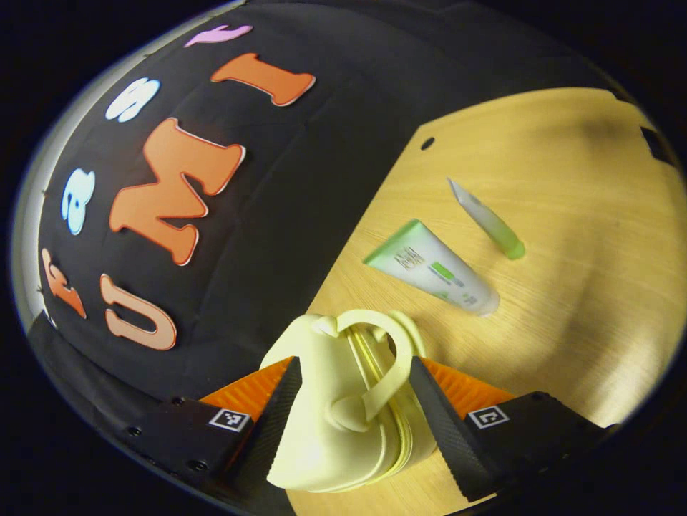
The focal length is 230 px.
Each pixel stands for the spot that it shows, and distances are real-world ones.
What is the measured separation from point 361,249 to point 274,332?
405mm

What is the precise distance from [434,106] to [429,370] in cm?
70.8

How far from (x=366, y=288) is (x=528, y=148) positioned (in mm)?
441

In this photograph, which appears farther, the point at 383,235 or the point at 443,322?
the point at 383,235

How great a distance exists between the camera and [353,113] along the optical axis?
52.7cm

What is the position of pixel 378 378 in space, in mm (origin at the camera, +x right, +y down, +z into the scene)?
(31, 125, 181)

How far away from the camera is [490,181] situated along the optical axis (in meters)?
0.295

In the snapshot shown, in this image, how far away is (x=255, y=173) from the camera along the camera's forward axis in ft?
1.663

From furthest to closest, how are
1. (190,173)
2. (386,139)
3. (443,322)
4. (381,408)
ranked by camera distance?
(386,139) > (190,173) > (443,322) > (381,408)

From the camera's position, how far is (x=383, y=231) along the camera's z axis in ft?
1.698

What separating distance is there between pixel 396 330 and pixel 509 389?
0.484 ft

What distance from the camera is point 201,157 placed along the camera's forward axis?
1.440 feet

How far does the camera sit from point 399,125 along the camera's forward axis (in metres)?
0.540

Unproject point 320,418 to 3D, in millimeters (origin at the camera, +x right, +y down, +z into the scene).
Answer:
(-18, 132, 127)

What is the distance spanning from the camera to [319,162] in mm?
558

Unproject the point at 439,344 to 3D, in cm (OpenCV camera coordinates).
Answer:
(12.4, 12.7, 25.9)

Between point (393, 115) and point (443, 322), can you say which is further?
point (393, 115)

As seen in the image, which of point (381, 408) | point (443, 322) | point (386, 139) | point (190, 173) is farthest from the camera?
point (386, 139)

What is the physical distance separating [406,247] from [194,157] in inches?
22.66

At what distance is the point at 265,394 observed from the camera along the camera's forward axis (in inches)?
3.58

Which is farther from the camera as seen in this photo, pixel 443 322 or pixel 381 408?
pixel 443 322

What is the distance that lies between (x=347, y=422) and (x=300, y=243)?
52.8 centimetres

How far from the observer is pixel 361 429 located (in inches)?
4.50
